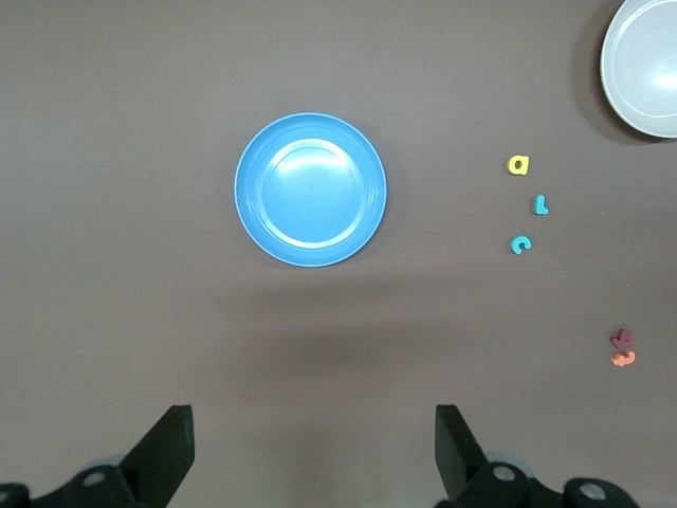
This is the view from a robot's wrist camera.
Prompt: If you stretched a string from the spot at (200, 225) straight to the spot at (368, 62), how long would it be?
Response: 31cm.

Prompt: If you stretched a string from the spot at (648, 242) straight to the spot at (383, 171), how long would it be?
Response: 39cm.

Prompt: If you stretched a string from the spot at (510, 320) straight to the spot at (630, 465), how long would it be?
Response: 30cm.

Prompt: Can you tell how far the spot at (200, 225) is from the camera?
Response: 56cm.

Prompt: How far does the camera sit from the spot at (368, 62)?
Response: 53cm.

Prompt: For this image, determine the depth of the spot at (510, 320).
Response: 58cm.

